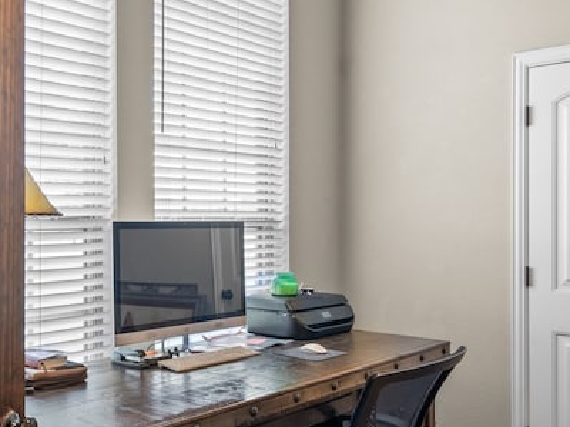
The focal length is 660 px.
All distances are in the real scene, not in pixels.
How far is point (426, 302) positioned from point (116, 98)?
1910 millimetres

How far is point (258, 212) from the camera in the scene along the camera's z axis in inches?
130

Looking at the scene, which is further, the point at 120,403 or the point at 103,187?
the point at 103,187

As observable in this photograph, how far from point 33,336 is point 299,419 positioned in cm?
97

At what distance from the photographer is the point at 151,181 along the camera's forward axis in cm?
270

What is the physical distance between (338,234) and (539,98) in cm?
128

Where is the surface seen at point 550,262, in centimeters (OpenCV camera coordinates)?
(122, 23, 311)

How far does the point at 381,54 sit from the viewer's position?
366 centimetres

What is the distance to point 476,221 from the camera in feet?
10.9

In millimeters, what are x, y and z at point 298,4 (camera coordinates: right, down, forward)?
(70, -1103, 3502)

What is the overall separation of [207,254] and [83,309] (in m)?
0.51

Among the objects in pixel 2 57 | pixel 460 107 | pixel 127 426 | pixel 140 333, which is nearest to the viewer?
pixel 2 57

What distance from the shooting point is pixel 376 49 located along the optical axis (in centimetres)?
367

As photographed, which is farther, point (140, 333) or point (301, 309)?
point (301, 309)

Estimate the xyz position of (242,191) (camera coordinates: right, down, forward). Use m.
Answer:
(-0.20, -0.11, 3.19)

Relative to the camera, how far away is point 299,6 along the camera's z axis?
11.5 feet

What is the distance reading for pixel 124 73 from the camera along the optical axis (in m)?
2.58

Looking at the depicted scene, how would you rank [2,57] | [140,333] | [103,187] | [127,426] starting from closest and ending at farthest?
[2,57] → [127,426] → [140,333] → [103,187]

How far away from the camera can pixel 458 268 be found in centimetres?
339

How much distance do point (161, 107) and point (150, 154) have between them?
0.71 feet

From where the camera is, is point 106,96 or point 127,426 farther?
point 106,96

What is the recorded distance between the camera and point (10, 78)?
121cm

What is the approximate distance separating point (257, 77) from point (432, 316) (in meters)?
1.52
